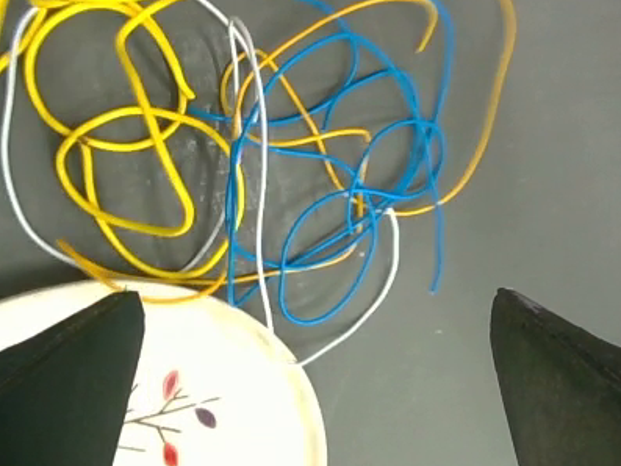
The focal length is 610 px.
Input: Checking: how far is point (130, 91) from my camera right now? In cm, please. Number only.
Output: 22.0
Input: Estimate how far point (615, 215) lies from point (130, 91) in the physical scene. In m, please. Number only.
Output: 0.319
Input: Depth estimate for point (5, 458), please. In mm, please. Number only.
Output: 86
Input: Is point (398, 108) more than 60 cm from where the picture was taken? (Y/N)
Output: N
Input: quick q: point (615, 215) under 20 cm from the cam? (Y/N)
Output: N
